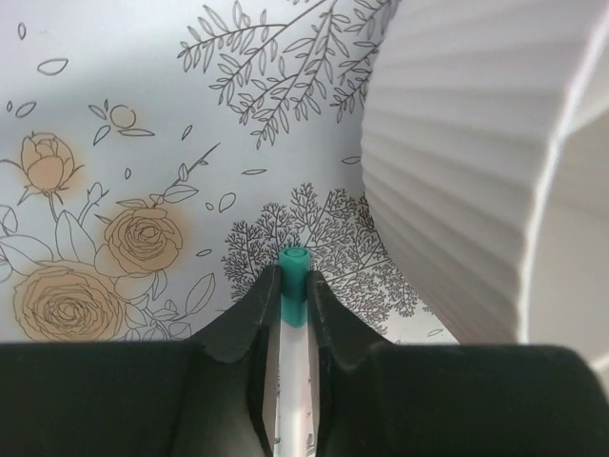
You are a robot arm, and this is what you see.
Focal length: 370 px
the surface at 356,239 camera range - 15.3 cm
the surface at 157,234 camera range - 13.7 cm
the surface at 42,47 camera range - 11.0 cm
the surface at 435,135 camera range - 8.5 cm
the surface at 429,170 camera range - 8.8 cm
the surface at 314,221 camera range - 14.7 cm
